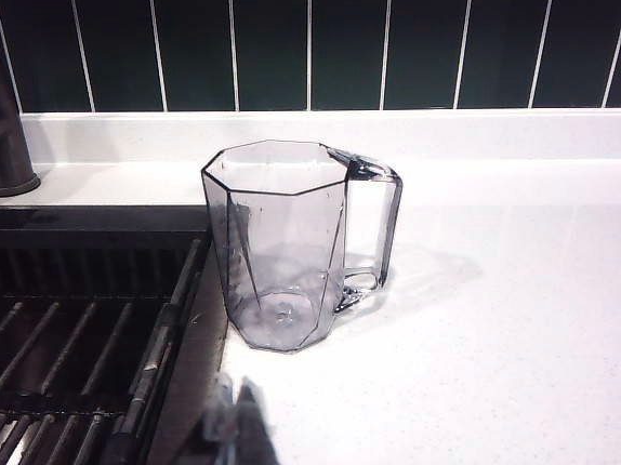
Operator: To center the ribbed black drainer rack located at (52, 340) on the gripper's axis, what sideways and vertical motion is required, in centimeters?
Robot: left by 17.4 and down by 21.0
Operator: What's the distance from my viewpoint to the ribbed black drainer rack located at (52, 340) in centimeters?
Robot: 38.5
